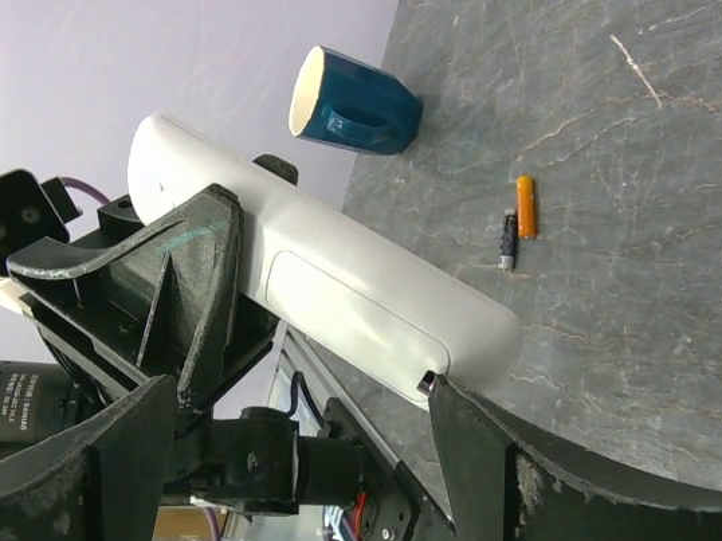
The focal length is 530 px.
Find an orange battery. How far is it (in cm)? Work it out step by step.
Location: (528, 224)
Edges: (525, 176), (527, 238)
Apparent size = √((527 - 525)² + (238 - 176)²) = 62 px
Real size ≈ 4.3 cm
Depth = focal length · real size / apparent size = 530 · 4.3 / 62 = 36.8 cm
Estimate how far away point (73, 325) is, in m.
0.221
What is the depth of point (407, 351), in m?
0.149
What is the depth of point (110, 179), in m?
0.633
